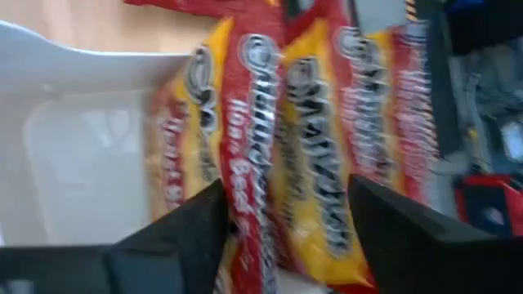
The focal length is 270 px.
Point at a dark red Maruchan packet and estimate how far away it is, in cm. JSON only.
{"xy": [253, 70], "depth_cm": 9.5}
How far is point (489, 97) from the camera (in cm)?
230.9
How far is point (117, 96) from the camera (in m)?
0.165
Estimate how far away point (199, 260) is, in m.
0.069
